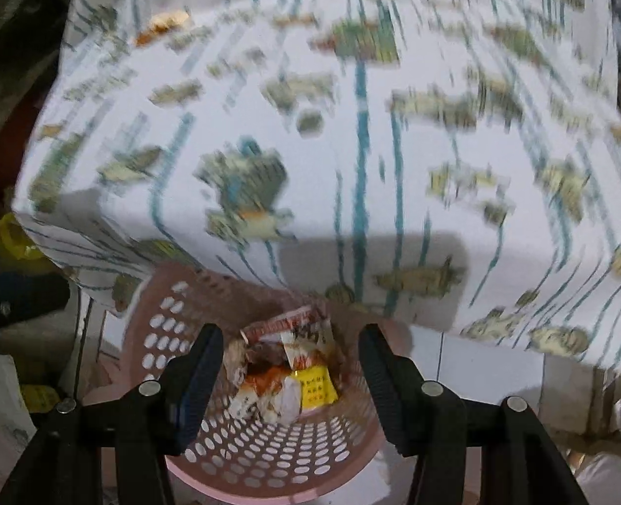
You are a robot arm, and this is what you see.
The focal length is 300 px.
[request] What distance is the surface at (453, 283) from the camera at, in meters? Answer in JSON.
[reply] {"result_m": 0.137}
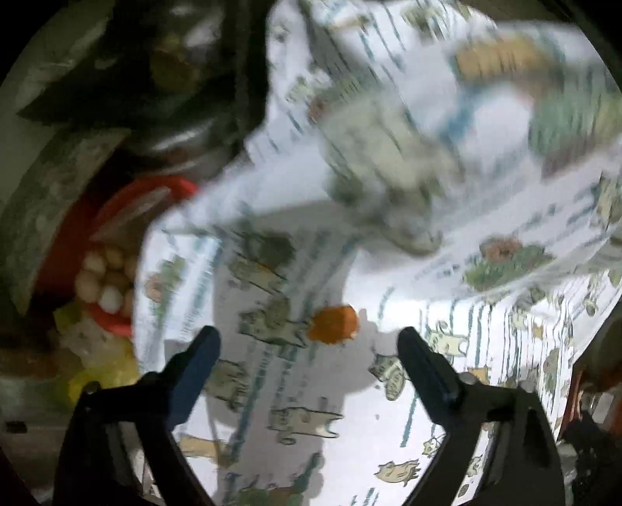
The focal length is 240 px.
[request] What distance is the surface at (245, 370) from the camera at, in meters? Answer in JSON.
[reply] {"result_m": 0.152}
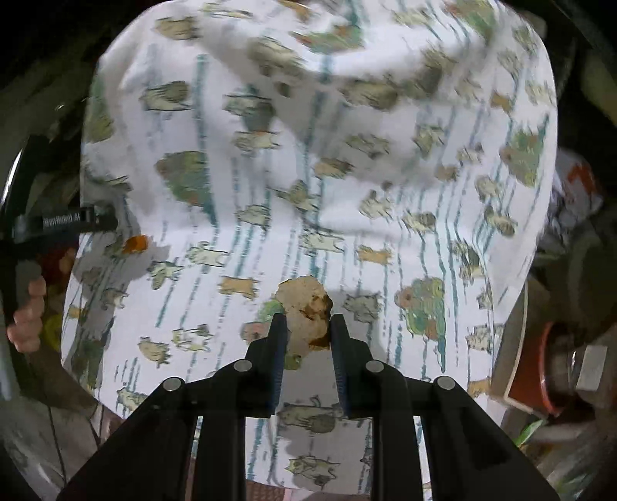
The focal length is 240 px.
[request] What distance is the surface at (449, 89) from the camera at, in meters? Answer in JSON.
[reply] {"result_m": 0.146}
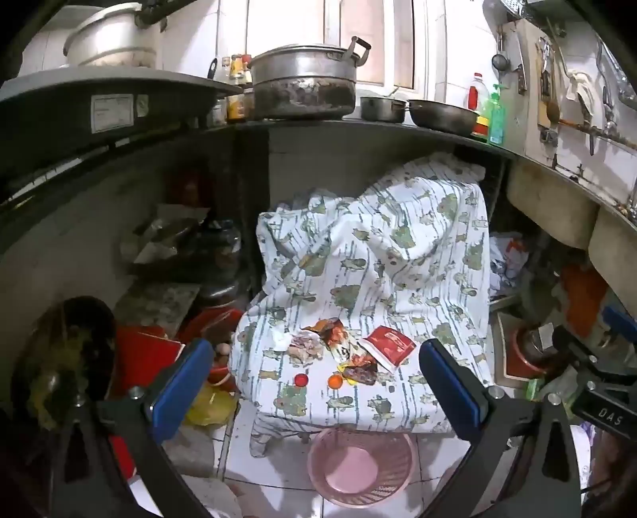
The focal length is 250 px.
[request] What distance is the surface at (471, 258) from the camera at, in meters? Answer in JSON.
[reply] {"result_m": 0.612}
